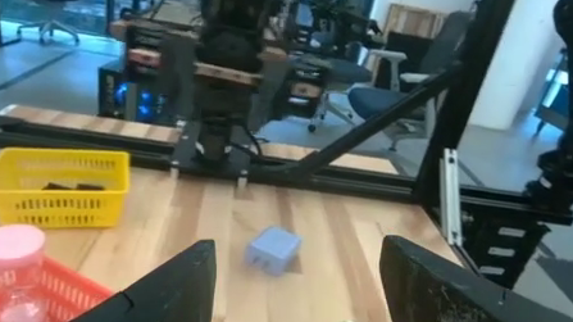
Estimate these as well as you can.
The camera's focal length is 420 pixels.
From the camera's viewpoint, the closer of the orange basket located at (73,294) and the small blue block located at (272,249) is the orange basket.
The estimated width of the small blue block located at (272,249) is 5.2cm.
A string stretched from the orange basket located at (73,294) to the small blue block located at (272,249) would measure 21.5cm.
